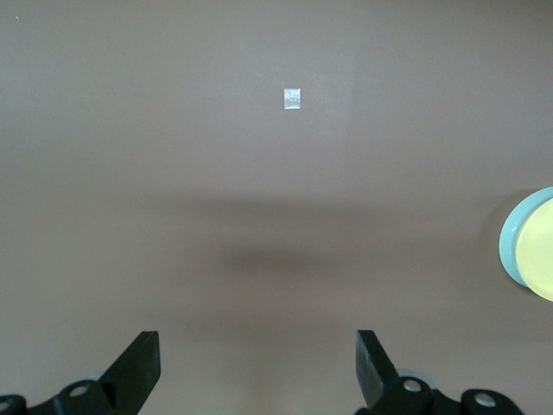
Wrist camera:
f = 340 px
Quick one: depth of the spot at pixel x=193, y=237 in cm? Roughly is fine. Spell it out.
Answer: fifty-six centimetres
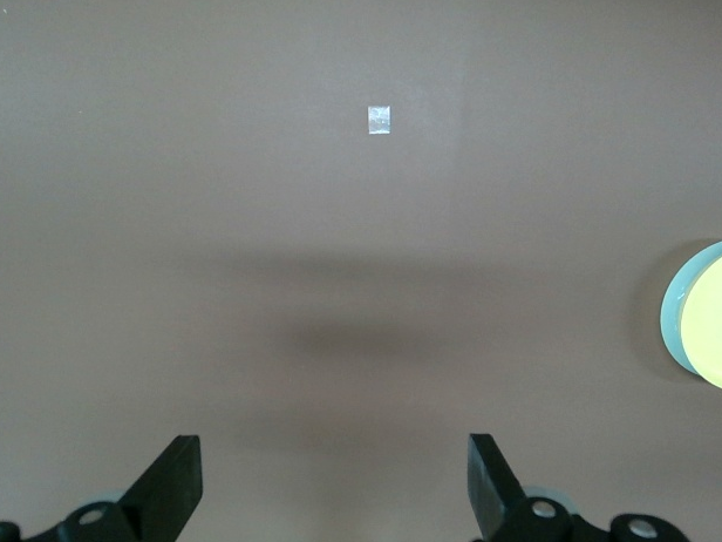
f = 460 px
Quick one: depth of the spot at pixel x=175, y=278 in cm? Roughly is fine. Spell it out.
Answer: fifty-six centimetres
